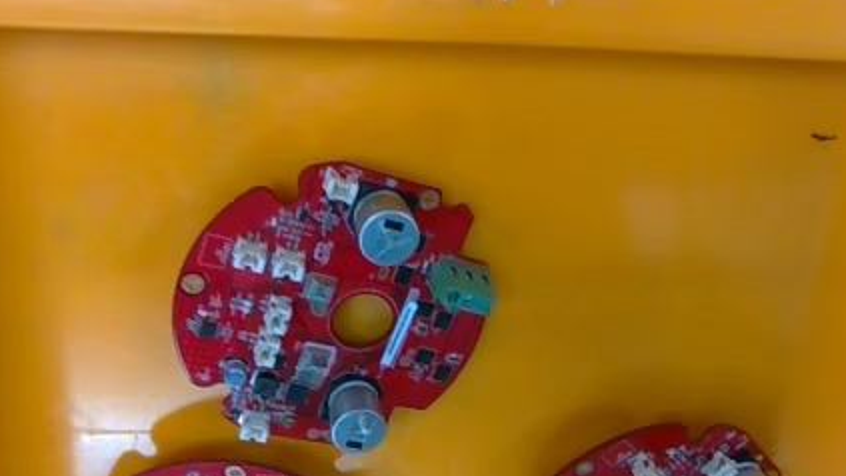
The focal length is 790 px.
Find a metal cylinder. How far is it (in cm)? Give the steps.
Position in the image: (383, 227)
Edges: (370, 195), (399, 263)
Size in pixels = √((399 − 370)² + (263 − 195)²) = 74 px
True size ≈ 2.0 cm
Depth = focal length × true size ÷ size in pixels = 790 × 2.0 ÷ 74 = 21.4 cm
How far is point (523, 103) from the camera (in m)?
0.221
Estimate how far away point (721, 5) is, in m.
0.153
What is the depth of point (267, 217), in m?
0.215
